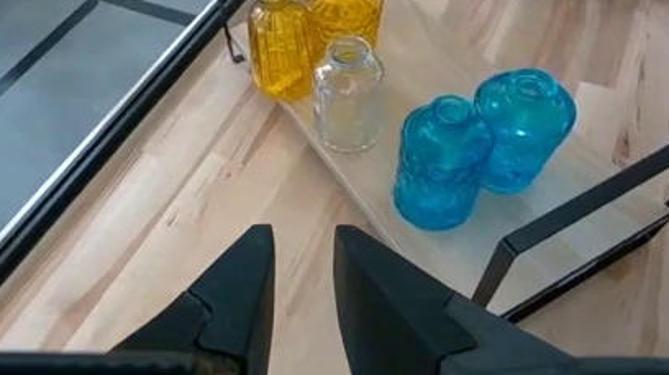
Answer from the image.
From this vantage point, how far off is the blue vase near [445, 143]?
about 354 millimetres
So how far is the blue vase near [445, 143] from the amber vase near [284, 53]?
about 191 millimetres
Judging by the image, how wide do you think the blue vase near [445, 143] is?
about 58 millimetres
